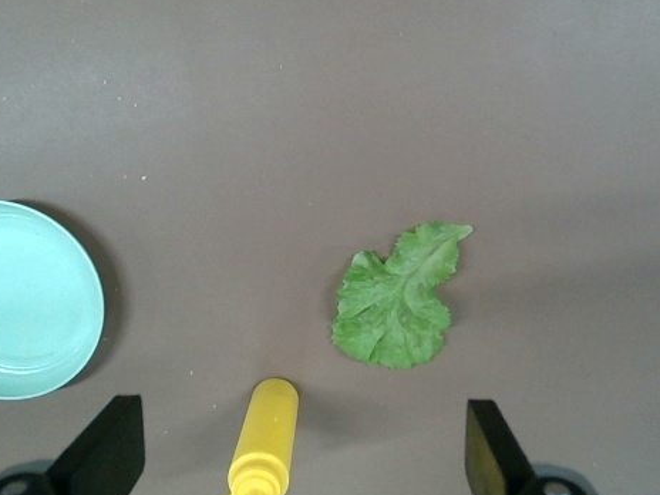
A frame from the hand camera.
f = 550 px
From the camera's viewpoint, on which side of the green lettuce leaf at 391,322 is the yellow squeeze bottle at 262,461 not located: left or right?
Right
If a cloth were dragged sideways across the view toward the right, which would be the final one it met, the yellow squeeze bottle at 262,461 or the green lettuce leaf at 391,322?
The green lettuce leaf
